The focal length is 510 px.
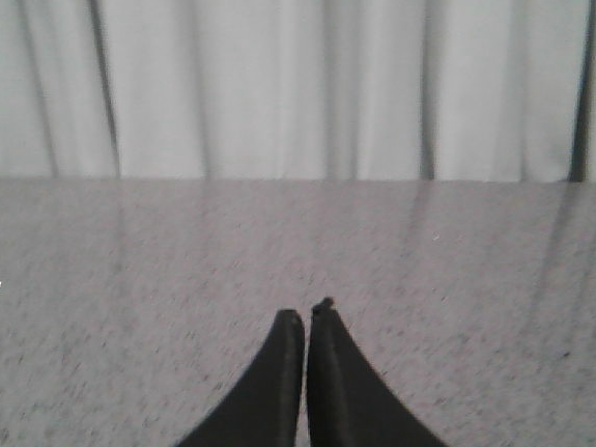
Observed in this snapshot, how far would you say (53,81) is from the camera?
1.862ft

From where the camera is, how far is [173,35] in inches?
22.10

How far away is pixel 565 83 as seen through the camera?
71.5 cm

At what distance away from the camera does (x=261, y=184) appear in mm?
633

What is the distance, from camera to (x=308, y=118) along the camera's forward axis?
627 mm

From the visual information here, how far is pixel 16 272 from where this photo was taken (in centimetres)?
40.7

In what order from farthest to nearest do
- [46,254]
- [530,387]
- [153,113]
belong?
[153,113] → [46,254] → [530,387]

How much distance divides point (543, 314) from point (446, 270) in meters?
0.09

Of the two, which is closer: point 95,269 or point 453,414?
point 453,414

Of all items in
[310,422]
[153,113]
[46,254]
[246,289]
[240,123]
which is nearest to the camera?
[310,422]

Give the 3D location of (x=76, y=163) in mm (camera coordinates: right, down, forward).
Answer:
(-260, -71, 606)

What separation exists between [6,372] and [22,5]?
0.41 m

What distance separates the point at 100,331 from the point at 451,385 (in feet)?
0.74

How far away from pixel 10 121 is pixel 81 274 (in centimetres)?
27.3

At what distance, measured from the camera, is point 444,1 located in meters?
0.63

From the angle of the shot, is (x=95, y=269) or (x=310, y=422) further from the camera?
(x=95, y=269)

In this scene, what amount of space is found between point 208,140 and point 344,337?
1.876ft

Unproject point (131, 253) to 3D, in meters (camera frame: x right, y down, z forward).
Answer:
(-0.143, 0.026, 0.445)

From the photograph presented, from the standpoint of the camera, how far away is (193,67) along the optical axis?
594 millimetres

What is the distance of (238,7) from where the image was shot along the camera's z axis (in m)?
0.58

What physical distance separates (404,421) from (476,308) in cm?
34.5

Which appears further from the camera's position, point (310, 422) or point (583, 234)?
point (583, 234)

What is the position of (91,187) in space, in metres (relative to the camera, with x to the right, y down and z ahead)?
(-0.234, -0.042, 0.588)
